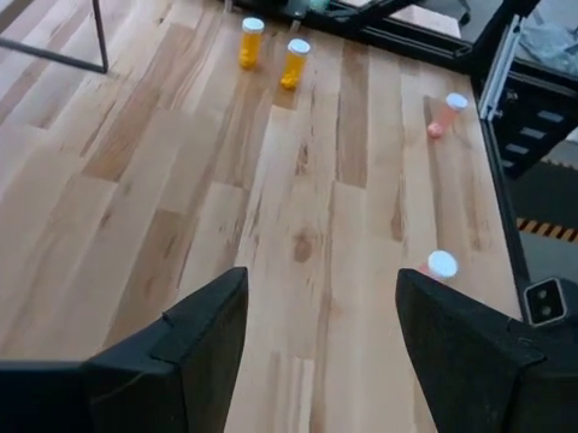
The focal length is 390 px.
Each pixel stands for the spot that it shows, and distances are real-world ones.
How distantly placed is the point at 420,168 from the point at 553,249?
1.601 metres

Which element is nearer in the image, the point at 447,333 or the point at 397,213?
the point at 447,333

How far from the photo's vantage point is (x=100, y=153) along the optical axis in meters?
0.413

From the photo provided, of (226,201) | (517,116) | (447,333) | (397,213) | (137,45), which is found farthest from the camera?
(517,116)

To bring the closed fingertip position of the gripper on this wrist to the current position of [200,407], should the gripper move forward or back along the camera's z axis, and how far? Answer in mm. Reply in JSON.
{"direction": "back", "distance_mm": 43}

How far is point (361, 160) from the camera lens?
496 mm

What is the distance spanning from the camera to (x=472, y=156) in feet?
1.807

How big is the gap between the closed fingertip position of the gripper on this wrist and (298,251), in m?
0.296

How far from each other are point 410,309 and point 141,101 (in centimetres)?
45.1

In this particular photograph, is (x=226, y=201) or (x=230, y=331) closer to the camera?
(x=230, y=331)

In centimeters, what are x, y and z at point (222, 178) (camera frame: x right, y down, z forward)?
(-7.3, -4.2, 43.2)

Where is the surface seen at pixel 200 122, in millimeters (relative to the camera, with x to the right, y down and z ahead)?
(-106, -113, 468)

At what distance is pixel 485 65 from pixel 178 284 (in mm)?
594

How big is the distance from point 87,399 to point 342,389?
13.49 inches

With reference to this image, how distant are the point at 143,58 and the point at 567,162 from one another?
227.1 cm

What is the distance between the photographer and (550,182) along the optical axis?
1921mm

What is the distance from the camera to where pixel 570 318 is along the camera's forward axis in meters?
0.374

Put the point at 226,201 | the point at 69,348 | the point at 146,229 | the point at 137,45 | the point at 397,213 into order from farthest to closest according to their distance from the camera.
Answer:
1. the point at 137,45
2. the point at 397,213
3. the point at 226,201
4. the point at 146,229
5. the point at 69,348

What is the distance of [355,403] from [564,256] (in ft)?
5.968

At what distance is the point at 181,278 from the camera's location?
1.188ft

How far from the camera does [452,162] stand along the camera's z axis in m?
0.533

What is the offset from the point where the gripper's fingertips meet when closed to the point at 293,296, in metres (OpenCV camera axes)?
(-0.007, 0.057, 0.268)

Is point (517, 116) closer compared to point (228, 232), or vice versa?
point (228, 232)

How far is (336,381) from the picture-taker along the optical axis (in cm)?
34.4

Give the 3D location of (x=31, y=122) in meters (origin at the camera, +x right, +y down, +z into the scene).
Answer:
(-0.273, -0.101, 0.415)

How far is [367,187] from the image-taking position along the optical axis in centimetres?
47.4

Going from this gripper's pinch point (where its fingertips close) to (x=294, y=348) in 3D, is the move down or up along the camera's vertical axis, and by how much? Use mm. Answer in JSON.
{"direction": "down", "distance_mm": 99}
